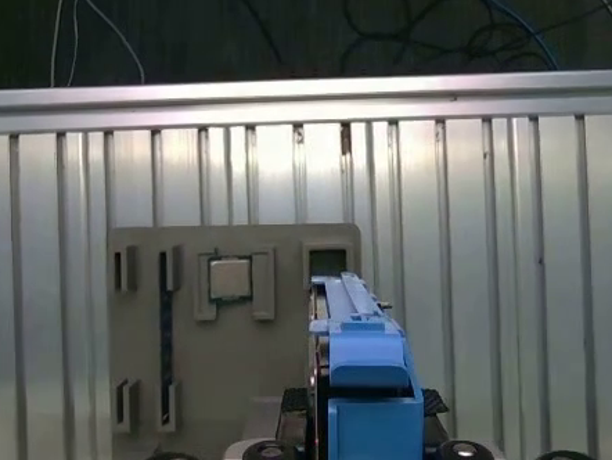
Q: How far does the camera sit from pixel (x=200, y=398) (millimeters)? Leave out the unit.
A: 459
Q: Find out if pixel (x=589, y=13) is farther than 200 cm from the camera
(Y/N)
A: N
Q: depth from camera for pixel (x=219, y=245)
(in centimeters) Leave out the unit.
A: 45
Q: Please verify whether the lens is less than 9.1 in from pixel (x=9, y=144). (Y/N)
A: N
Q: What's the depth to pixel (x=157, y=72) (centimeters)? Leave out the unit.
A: 130
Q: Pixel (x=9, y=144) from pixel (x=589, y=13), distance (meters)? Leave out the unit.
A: 1.31
